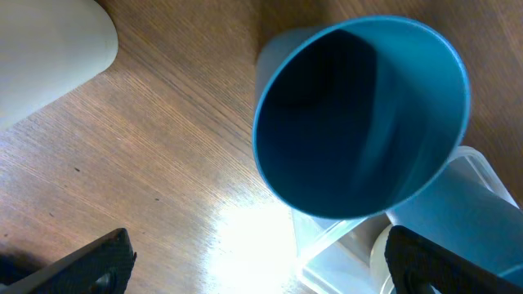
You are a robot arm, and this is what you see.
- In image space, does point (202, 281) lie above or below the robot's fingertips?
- Below.
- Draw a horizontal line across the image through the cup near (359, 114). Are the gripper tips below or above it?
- Below.
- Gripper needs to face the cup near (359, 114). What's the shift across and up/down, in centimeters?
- Right by 7.0 centimeters; up by 1.0 centimeters.
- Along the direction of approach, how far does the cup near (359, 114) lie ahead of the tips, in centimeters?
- 11.0 centimeters.
